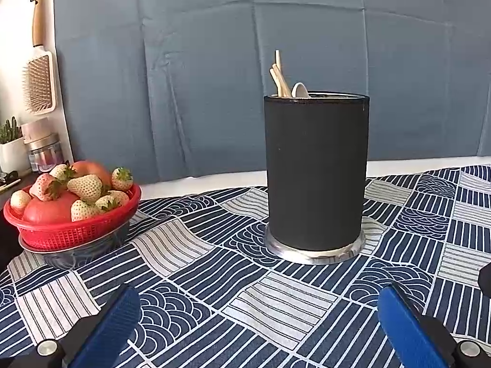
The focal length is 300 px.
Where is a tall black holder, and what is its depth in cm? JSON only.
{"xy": [315, 171], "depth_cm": 26.2}
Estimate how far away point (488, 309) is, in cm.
19.4
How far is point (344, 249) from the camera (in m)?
0.296
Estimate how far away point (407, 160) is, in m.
0.575
